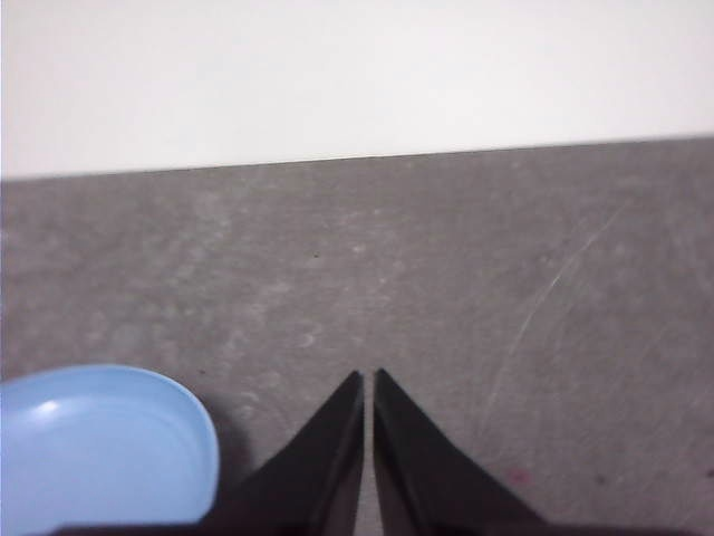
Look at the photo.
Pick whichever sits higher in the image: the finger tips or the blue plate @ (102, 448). The finger tips
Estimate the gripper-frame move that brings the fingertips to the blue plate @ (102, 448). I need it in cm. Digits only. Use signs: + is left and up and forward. (+14.7, -12.4, +12.1)
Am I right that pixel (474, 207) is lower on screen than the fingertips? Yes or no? No
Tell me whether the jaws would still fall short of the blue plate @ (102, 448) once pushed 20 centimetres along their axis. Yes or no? No
